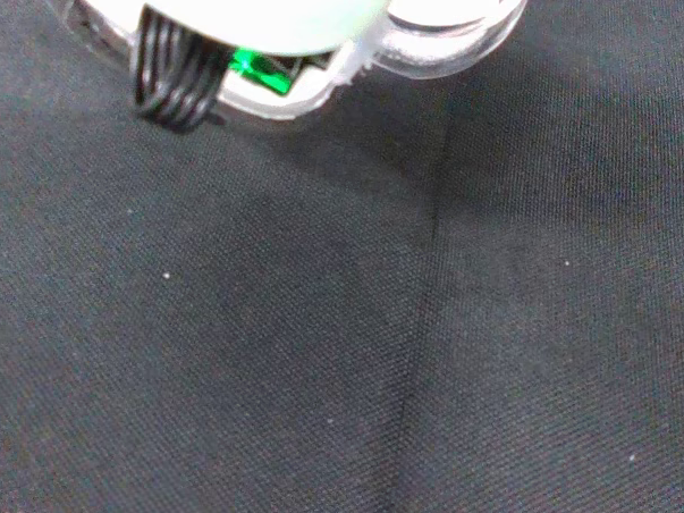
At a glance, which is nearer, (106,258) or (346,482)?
(346,482)

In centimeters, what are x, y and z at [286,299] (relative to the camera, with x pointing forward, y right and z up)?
(12.3, -1.0, -0.8)

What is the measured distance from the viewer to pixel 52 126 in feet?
0.468

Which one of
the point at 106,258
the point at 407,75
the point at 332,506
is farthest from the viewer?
the point at 407,75

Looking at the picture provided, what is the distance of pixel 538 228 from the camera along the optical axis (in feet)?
0.434

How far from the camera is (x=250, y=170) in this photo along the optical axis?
0.452 ft

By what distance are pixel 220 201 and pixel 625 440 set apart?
0.271 feet

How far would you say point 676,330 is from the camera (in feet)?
0.399

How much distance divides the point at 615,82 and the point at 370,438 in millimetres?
98

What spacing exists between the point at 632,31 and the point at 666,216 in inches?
2.10

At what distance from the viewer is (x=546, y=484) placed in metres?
0.107

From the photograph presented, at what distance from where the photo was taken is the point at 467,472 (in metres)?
0.107

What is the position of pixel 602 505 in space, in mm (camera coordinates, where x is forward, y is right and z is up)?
(106, 39, -38)

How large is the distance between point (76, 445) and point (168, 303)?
27mm

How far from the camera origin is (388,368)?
0.117 metres

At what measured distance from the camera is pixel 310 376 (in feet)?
0.378

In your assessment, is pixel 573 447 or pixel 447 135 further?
pixel 447 135

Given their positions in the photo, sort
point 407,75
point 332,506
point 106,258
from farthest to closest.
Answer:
point 407,75, point 106,258, point 332,506

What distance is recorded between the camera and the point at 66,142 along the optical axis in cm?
14.1

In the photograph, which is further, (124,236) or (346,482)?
(124,236)

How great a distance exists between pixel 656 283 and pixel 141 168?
0.100 m

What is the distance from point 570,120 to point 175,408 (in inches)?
3.87

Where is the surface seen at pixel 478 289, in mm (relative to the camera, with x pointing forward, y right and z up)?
(125, 25, -6)
